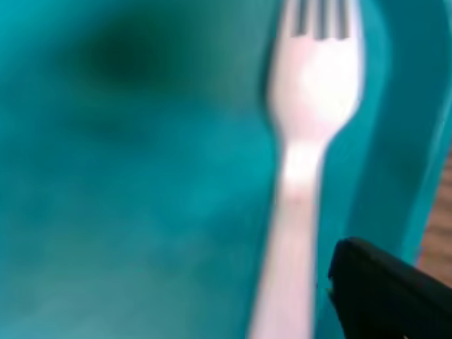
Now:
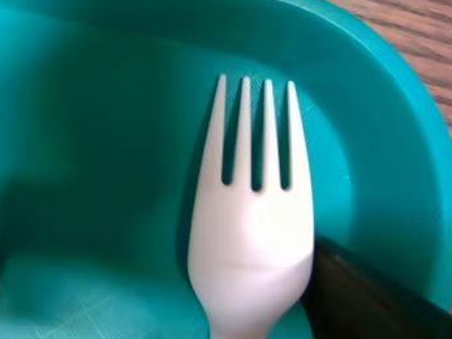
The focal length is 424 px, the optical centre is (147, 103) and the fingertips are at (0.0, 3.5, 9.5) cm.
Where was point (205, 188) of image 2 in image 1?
[280, 38]
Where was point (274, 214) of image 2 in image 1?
[332, 55]
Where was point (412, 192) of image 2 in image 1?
[435, 49]
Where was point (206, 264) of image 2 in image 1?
[283, 90]
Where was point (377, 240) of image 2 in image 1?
[405, 81]
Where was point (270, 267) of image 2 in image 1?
[332, 90]
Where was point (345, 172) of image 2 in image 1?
[384, 36]
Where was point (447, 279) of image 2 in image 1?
out of view
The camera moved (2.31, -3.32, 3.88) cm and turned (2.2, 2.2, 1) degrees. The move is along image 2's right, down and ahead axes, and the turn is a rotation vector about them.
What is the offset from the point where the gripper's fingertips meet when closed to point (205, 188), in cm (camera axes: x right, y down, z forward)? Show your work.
Same point in image 1: (280, 38)
Lens distortion: small
Without the rotation = (280, 38) rotated by (-2.2, -2.2, -1) degrees = (261, 53)
Shift in y = 53 - 188 = -135 px
Pixels from centre = 53 - 103 = -50 px
Depth = (focal length × move down - pixels from centre × move ahead) / shift = (424 × (-3.32) - (-50) × 3.88) / (-135) = (-1407.68 - (-194)) / (-135) = -1213.68 / (-135) = 9.0 cm
Right of the camera = (x - centre x) × depth / focal length = (205 - 147) × 9.0 / 424 = 1.2 cm
Down from the camera = (y - centre y) × depth / focal length = (188 - 103) × 9.0 / 424 = 1.8 cm
From the fingertips = (right, down, depth) - fingertips = (1.2, 1.8, 9.0) - (0.0, 3.5, 9.5) = (1.2, -1.7, -0.5) cm
Between the fingers? maybe
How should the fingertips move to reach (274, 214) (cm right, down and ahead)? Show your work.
Same point in image 1: (332, 55)
Lens distortion: small
Without the rotation = (332, 55) rotated by (-2.2, -2.2, -1) degrees = (312, 69)
Shift in y = 69 - 214 = -145 px
Pixels from centre = 69 - 103 = -34 px
Depth = (focal length × move down - pixels from centre × move ahead) / shift = (424 × (-3.32) - (-34) × 3.88) / (-145) = (-1407.68 - (-131.92)) / (-145) = -1275.76 / (-145) = 8.8 cm
Right of the camera = (x - centre x) × depth / focal length = (274 - 147) × 8.8 / 424 = 2.6 cm
Down from the camera = (y - centre y) × depth / focal length = (214 - 103) × 8.8 / 424 = 2.3 cm
From the fingertips = (right, down, depth) - fingertips = (2.6, 2.3, 8.8) - (0.0, 3.5, 9.5) = (2.6, -1.2, -0.7) cm
Between the fingers? maybe
